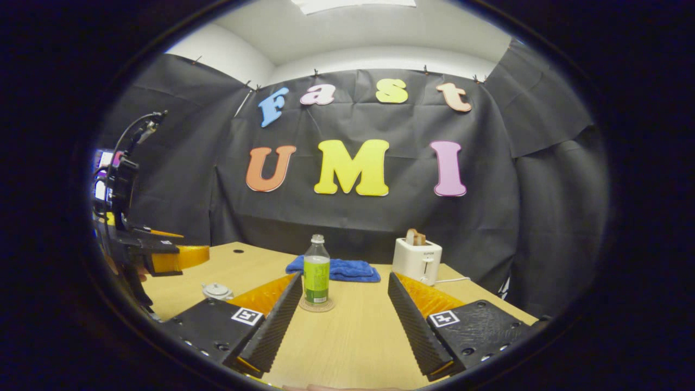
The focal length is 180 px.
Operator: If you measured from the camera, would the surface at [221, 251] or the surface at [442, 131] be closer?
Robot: surface at [221, 251]
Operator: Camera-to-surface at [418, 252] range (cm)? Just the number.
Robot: 46.7
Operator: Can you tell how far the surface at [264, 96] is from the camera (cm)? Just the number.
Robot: 109.3
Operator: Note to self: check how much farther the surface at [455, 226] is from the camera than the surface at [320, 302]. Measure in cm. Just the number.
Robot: 33.0
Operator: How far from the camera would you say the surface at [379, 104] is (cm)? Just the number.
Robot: 88.0
